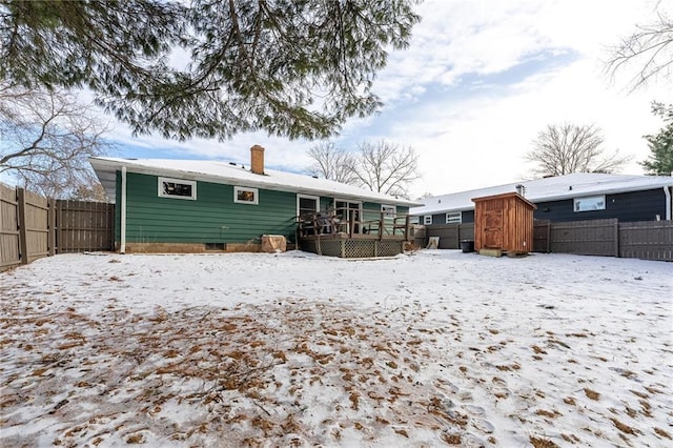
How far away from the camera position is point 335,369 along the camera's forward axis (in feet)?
7.49

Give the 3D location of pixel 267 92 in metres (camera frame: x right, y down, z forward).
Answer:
(-1.01, -1.94, 4.31)

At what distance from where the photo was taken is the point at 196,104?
443cm

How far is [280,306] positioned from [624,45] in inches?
417

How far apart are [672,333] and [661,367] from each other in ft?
3.64

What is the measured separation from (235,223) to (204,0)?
8209 millimetres

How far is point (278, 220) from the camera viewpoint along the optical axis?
12.1 m

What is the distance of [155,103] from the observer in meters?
4.24

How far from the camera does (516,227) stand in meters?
11.1

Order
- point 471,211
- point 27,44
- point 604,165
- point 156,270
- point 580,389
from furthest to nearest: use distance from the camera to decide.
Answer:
point 604,165, point 471,211, point 156,270, point 27,44, point 580,389

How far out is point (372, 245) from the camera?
10914 millimetres

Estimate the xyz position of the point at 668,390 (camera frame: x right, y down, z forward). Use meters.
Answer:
(2.36, 1.18, 2.09)

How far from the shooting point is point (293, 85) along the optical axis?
4.32 m

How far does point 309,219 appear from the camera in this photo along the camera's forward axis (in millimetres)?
12164

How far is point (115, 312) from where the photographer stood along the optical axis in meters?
3.53

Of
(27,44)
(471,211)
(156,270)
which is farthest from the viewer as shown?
(471,211)

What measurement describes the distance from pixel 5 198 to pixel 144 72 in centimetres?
407

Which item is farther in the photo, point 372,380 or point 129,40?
point 129,40

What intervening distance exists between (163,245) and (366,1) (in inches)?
365

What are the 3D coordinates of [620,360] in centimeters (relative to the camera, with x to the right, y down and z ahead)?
(244, 117, 252)

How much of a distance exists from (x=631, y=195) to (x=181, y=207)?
18.9 m

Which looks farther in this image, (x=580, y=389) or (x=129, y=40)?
(x=129, y=40)

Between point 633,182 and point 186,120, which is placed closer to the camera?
point 186,120
